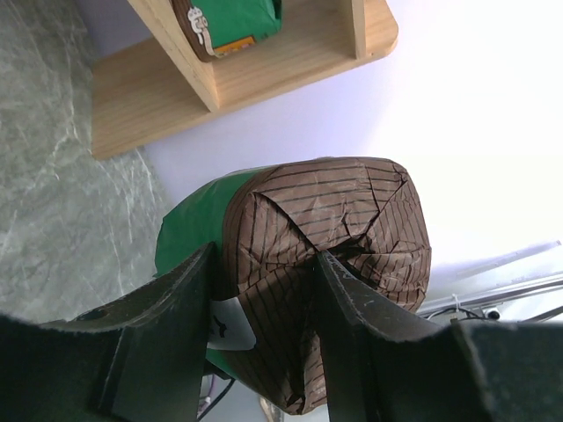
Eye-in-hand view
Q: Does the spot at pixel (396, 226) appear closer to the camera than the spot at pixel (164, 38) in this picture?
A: yes
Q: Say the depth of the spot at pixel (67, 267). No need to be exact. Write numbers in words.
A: sixteen inches
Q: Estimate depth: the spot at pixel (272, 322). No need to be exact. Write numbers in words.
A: five inches
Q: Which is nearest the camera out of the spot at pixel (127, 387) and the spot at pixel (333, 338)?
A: the spot at pixel (127, 387)
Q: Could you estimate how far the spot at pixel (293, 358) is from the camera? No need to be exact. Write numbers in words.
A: five inches
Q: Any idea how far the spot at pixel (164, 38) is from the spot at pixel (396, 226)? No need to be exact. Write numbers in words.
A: thirteen inches
